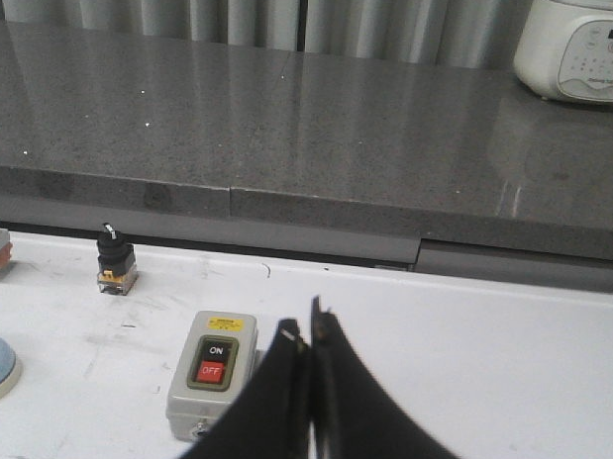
pixel x=119, y=144 vs pixel x=368, y=44 farther: pixel x=368, y=44
pixel x=318, y=386/pixel x=593, y=444 farther from lens: pixel x=593, y=444
depth excess of pixel x=146, y=91 over pixel x=278, y=451: 27.5 inches
depth of pixel x=264, y=46: 42.8 inches
